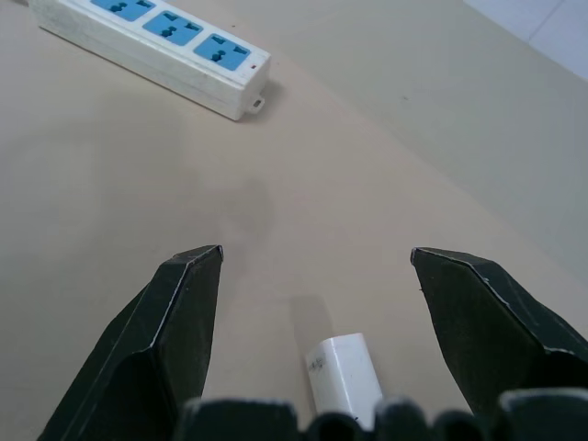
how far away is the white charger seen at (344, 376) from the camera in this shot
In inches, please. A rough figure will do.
Depth: 7 inches.

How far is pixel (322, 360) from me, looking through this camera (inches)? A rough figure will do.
That's 7 inches.

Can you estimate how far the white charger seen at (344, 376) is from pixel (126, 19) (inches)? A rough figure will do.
About 11 inches apart.

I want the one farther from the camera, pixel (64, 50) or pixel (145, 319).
Farther: pixel (64, 50)

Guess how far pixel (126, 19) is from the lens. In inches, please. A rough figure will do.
Estimated at 10 inches.

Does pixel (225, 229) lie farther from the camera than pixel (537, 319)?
Yes.

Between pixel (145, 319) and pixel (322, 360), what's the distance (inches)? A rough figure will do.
They're about 5 inches apart.

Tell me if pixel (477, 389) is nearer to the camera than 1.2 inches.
No.

